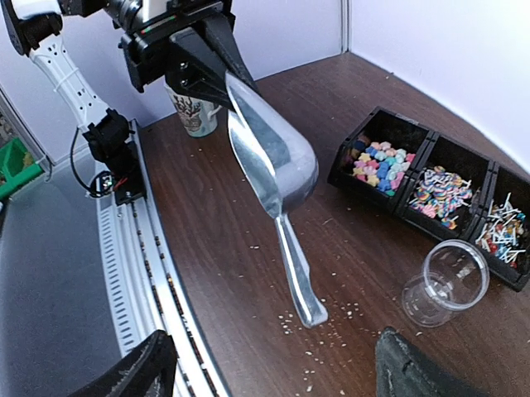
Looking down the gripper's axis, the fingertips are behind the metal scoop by 8.4 centimetres.
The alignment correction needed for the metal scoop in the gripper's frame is 0.2 centimetres to the right and 4.5 centimetres up.
